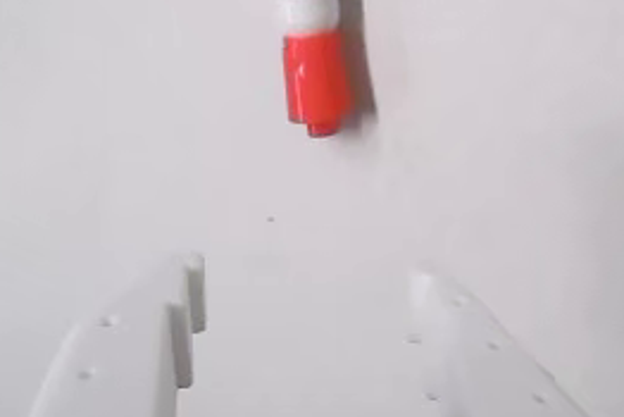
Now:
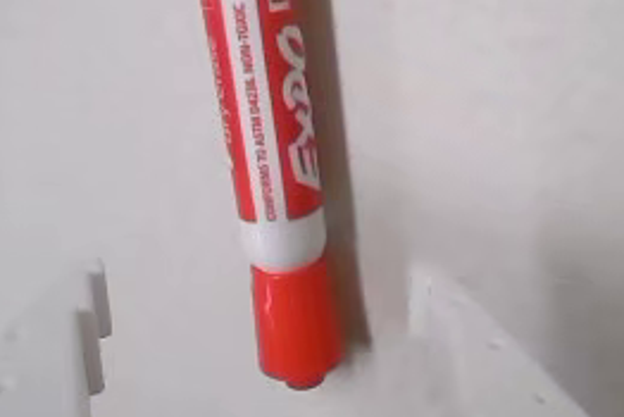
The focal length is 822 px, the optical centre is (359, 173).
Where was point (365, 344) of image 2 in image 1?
[372, 113]
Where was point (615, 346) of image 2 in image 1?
[561, 99]
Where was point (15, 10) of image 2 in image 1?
out of view
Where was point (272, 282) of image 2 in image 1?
[297, 44]
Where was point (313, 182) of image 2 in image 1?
out of view
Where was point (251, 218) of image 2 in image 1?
out of view
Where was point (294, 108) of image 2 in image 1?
out of view
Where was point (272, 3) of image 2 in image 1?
out of view
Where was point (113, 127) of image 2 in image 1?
out of view
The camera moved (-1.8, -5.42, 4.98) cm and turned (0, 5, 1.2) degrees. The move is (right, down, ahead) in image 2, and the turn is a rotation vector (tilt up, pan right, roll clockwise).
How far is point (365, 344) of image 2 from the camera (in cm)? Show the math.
In image 1: (372, 113)
Lens distortion: small
Without the rotation = (372, 113) rotated by (0, -5, -1.2) degrees = (299, 113)
Parallax in y = 113 - 344 = -231 px
Pixels from centre = 113 - 173 = -60 px
Depth = (focal length * move down - pixels from centre * move ahead) / parallax = (822 * (-5.42) - (-60) * 4.98) / (-231) = (-4455.24 - (-298.8)) / (-231) = -4156.44 / (-231) = 18.0 cm
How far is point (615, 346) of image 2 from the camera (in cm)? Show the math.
In image 1: (561, 99)
Lens distortion: small
Without the rotation = (561, 99) rotated by (0, -5, -1.2) degrees = (485, 97)
Parallax in y = 97 - 346 = -249 px
Pixels from centre = 97 - 173 = -76 px
Depth = (focal length * move down - pixels from centre * move ahead) / parallax = (822 * (-5.42) - (-76) * 4.98) / (-249) = (-4455.24 - (-378.48)) / (-249) = -4076.76 / (-249) = 16.4 cm
